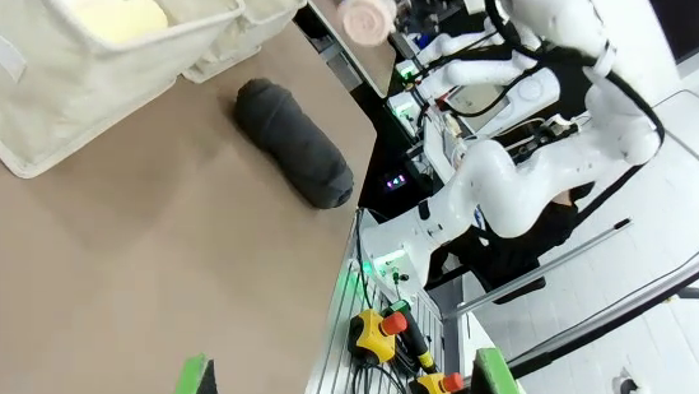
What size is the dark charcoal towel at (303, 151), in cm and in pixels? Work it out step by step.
True span ~ 20.9 cm
Opposite edges: (243, 87), (346, 198)
Span in the image = sqrt((346 - 243)**2 + (198 - 87)**2) = 151 px
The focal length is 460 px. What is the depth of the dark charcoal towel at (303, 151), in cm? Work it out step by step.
Depth = focal length * true span / span in the image = 460 * 20.9 / 151 = 63.7 cm
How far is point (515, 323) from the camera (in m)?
2.751
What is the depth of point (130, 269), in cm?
35.4
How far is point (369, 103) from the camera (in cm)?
204.1
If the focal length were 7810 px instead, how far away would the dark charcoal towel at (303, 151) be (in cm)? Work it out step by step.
Depth = focal length * true span / span in the image = 7810 * 20.9 / 151 = 1081.0 cm
